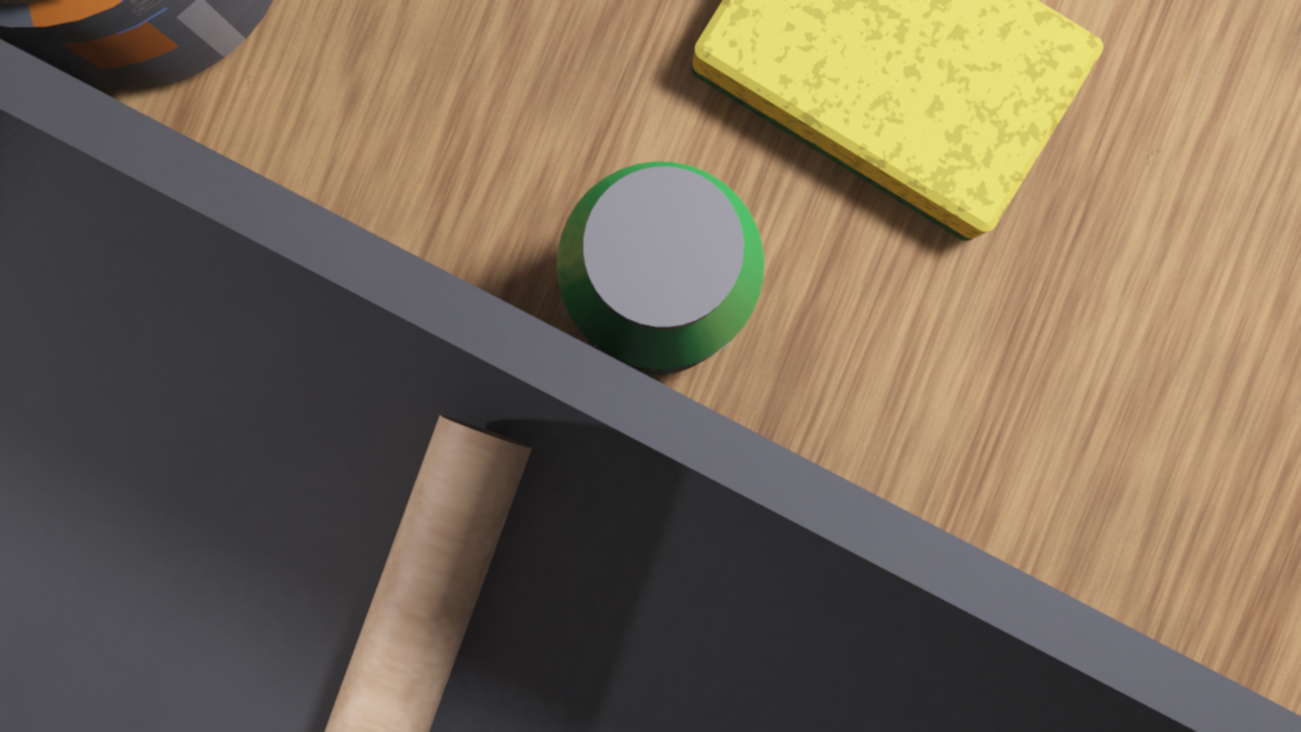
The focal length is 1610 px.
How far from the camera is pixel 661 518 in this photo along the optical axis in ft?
1.398

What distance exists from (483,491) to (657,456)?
0.050 meters

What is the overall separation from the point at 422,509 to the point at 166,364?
0.083 m

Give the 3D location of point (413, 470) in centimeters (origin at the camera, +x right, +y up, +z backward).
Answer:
(-6.3, -2.8, -42.6)

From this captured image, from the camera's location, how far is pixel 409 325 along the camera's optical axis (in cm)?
42.7

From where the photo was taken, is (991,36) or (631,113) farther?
(631,113)

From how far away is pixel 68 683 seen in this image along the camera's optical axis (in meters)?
0.424

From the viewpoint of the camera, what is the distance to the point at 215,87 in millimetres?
431

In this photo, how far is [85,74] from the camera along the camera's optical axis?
40.7cm

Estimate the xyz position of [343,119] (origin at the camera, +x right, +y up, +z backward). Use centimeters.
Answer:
(-8.2, 6.6, -43.1)

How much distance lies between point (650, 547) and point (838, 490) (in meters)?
0.171

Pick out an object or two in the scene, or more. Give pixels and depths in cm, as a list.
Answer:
- bottle (660,266): 30.1 cm

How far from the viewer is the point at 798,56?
1.329ft

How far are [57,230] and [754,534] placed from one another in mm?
201

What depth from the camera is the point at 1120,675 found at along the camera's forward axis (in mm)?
259

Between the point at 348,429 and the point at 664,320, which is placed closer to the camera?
the point at 664,320

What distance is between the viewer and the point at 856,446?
430mm
